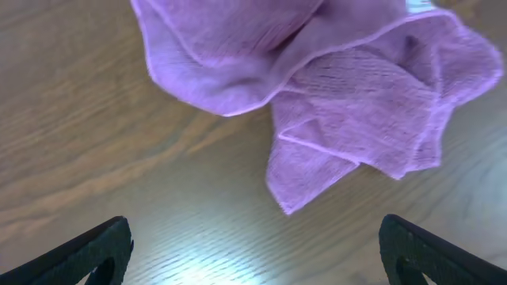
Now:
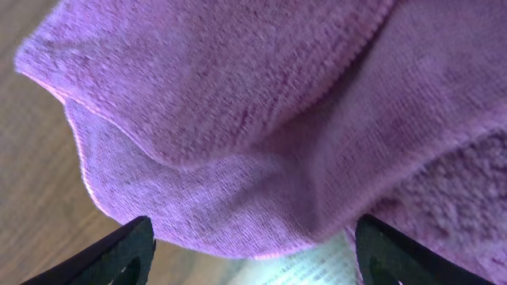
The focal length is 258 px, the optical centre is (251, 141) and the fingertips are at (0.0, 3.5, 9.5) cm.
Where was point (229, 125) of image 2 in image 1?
[235, 46]
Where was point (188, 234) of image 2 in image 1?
[197, 98]
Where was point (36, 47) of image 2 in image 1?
out of view
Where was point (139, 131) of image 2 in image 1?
[187, 40]
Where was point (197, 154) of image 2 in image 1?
[216, 57]
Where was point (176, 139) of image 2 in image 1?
[206, 48]
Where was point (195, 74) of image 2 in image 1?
[224, 22]
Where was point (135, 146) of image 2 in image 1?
[183, 47]
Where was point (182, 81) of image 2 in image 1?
[216, 23]
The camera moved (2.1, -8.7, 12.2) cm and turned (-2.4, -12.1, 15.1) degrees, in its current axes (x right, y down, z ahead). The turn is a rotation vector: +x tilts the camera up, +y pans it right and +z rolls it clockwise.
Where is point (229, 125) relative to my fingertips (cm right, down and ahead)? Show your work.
Same point in image 1: (235, 46)
Lens distortion: small
With the camera's turn undone = (235, 46) rotated by (2.4, 12.1, -15.1) degrees = (263, 34)
Parallax in y = 34 − 125 = -91 px
Pixels from centre = 34 − 141 = -107 px
Depth = (focal length × move down − pixels from centre × move ahead) ÷ parallax = (258 × (-8.7) − (-107) × 12.2) ÷ (-91) = (-2244.6 − (-1305.4)) ÷ (-91) = -939.2 ÷ (-91) = 10.3 cm
Right of the camera = (x − centre x) × depth ÷ focal length = (229 − 251) × 10.3 ÷ 258 = -0.9 cm
Down from the camera = (y − centre y) × depth ÷ focal length = (125 − 141) × 10.3 ÷ 258 = -0.6 cm
From the fingertips = (right, down, depth) − fingertips = (-0.9, -0.6, 10.3) − (0.0, 3.5, 9.5) = (-0.9, -4.1, 0.8) cm
Between the fingers? no
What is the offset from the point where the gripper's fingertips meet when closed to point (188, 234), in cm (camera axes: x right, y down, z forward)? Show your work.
Same point in image 1: (197, 98)
Lens distortion: small
With the camera's turn undone = (197, 98) rotated by (2.4, 12.1, -15.1) degrees = (241, 96)
Parallax in y = 96 − 234 = -138 px
Pixels from centre = 96 − 141 = -45 px
Depth = (focal length × move down − pixels from centre × move ahead) ÷ parallax = (258 × (-8.7) − (-45) × 12.2) ÷ (-138) = (-2244.6 − (-549)) ÷ (-138) = -1695.6 ÷ (-138) = 12.3 cm
Right of the camera = (x − centre x) × depth ÷ focal length = (188 − 251) × 12.3 ÷ 258 = -3.0 cm
Down from the camera = (y − centre y) × depth ÷ focal length = (234 − 141) × 12.3 ÷ 258 = 4.4 cm
From the fingertips = (right, down, depth) − fingertips = (-3.0, 4.4, 12.3) − (0.0, 3.5, 9.5) = (-3.0, 0.9, 2.8) cm
Between the fingers? no
